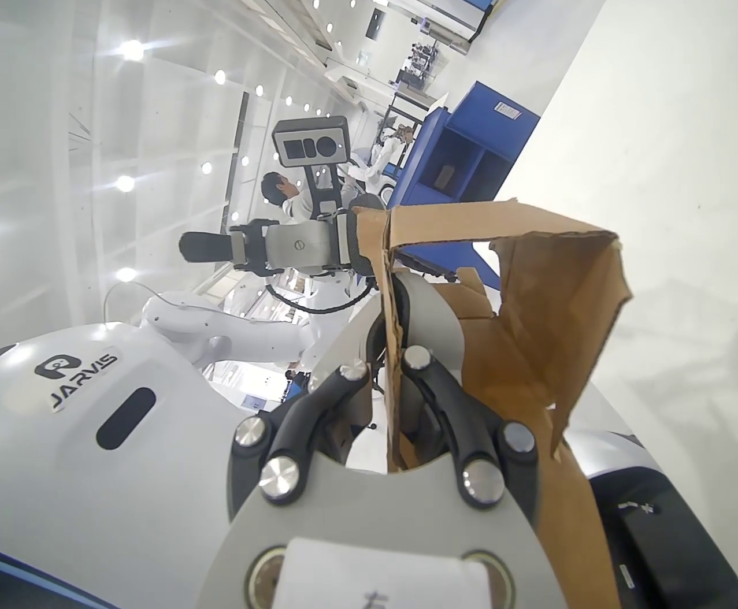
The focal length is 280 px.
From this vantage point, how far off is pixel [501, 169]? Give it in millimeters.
Approx. 1108 mm

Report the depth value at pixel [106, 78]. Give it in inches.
Approx. 102.3 in

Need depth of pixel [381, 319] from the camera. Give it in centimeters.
Approx. 10.6 cm

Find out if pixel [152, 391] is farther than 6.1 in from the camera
Yes

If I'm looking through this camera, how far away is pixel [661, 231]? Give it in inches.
Approx. 10.1 in

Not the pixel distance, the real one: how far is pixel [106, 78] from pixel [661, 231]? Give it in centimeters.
Approx. 453.6 cm

